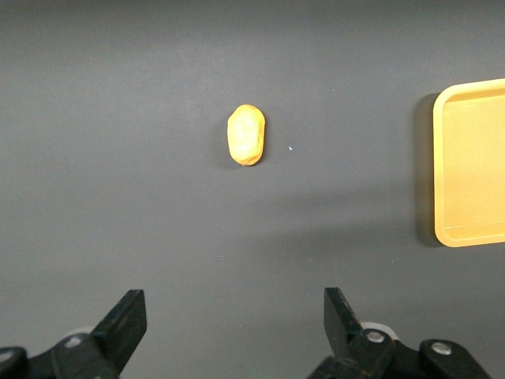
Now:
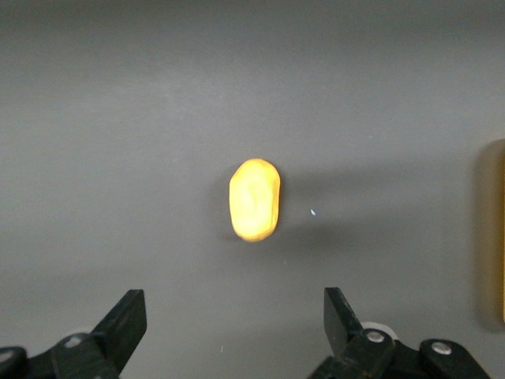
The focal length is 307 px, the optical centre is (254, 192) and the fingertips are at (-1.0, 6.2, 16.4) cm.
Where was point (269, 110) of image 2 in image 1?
[258, 70]
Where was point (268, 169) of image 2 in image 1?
[256, 111]
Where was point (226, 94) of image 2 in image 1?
[227, 58]
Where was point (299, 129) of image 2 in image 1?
[280, 84]
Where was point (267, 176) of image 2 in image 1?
[255, 116]
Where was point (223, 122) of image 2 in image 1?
[224, 78]
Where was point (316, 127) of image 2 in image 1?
[292, 82]
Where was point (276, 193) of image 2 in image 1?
[261, 129]
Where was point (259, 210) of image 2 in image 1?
[248, 139]
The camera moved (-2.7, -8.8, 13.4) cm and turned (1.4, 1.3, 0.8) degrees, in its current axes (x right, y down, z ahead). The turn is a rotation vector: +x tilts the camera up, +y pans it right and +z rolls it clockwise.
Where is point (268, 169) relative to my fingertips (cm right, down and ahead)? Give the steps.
Match in image 1: (256, 111)
Lens distortion: small
Corrected for the turn = (256, 111) rotated by (-1.4, -1.3, -0.8) degrees = (248, 119)
Parallax in y = 119 − 169 = -50 px
Pixels from centre = 119 − 192 = -73 px
Depth = (focal length × move down − pixels from centre × move ahead) ÷ parallax = (307 × (-8.8) − (-73) × 13.4) ÷ (-50) = (-2701.6 − (-978.2)) ÷ (-50) = -1723.4 ÷ (-50) = 34.5 cm
Right of the camera = (x − centre x) × depth ÷ focal length = (268 − 254) × 34.5 ÷ 307 = 1.6 cm
Down from the camera = (y − centre y) × depth ÷ focal length = (169 − 192) × 34.5 ÷ 307 = -2.6 cm
Offset = (right, down, depth) − fingertips = (1.6, -2.6, 34.5) − (-1.0, 6.2, 16.4) = (2.6, -8.8, 18.1) cm
Between the fingers? no
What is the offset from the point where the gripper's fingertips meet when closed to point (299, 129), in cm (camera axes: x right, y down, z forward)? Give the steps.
Match in image 1: (280, 84)
Lens distortion: small
Corrected for the turn = (280, 84) rotated by (-1.4, -1.3, -0.8) degrees = (271, 92)
Parallax in y = 92 − 129 = -37 px
Pixels from centre = 92 − 192 = -100 px
Depth = (focal length × move down − pixels from centre × move ahead) ÷ parallax = (307 × (-8.8) − (-100) × 13.4) ÷ (-37) = (-2701.6 − (-1340)) ÷ (-37) = -1361.6 ÷ (-37) = 36.8 cm
Right of the camera = (x − centre x) × depth ÷ focal length = (299 − 254) × 36.8 ÷ 307 = 5.4 cm
Down from the camera = (y − centre y) × depth ÷ focal length = (129 − 192) × 36.8 ÷ 307 = -7.6 cm
Offset = (right, down, depth) − fingertips = (5.4, -7.6, 36.8) − (-1.0, 6.2, 16.4) = (6.4, -13.8, 20.4) cm
Between the fingers? no
